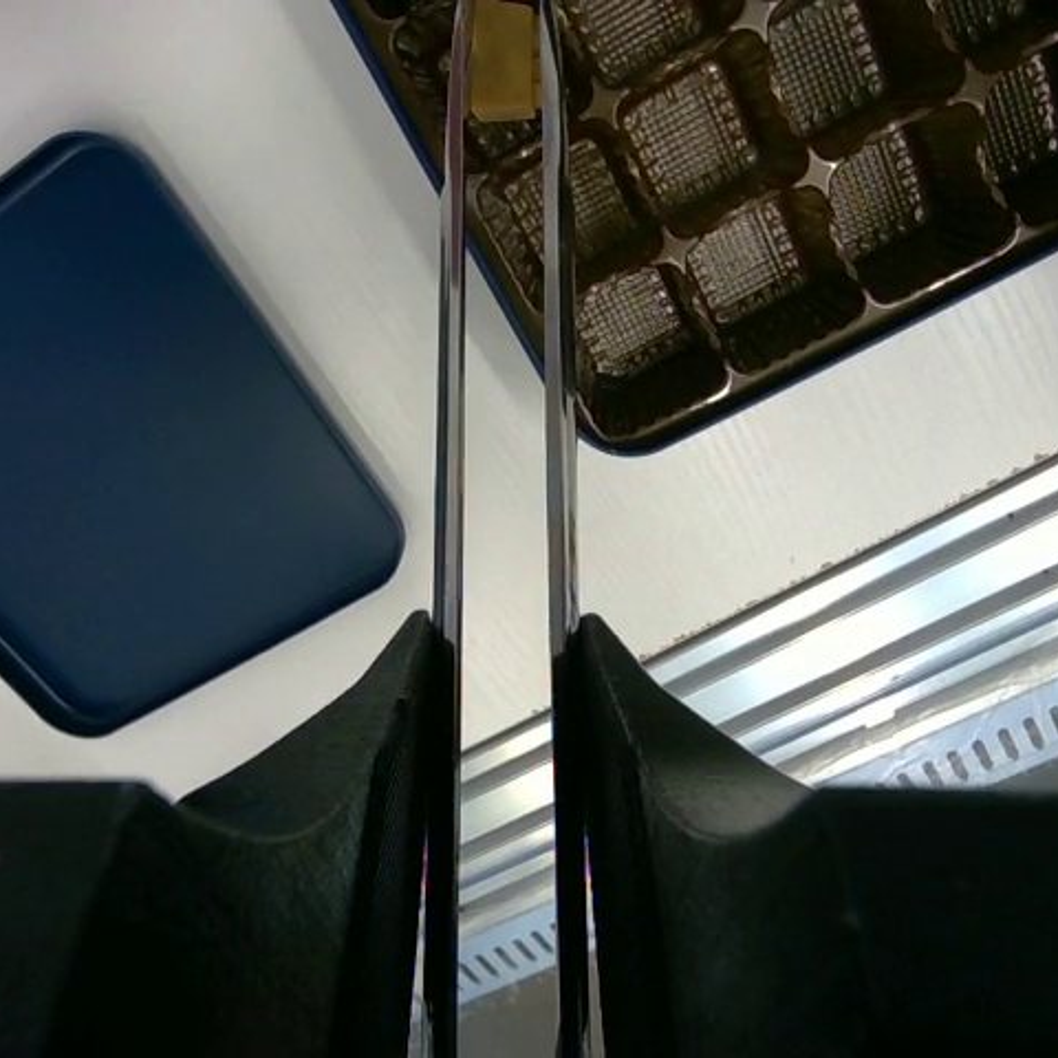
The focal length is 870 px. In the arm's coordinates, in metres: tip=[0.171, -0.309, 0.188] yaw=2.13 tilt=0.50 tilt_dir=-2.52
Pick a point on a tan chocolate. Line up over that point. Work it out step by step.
Tan chocolate: at (503, 78)
Spot straight below the gripper: (527, 403)
Offset right in the image ~ 0.000 m
Offset up in the image ~ 0.089 m
Image right, in the arm's axes = (cos(yaw), sin(yaw)) = (cos(2.13), sin(2.13)) = (-0.531, 0.848)
Image up, in the arm's axes = (-sin(yaw), cos(yaw)) = (-0.848, -0.531)
Move = offset right * image right + offset up * image up = 0.000 * (-0.531, 0.848) + 0.089 * (-0.848, -0.531) = (-0.075, -0.047) m
Goal = tip + move = (0.171, -0.309) + (-0.075, -0.047) = (0.096, -0.356) m
Distance to move = sqrt((-0.075)**2 + (-0.047)**2) = 0.089 m
Lined up before moving (within 0.02 m)? 0.089 >= 0.02, so no
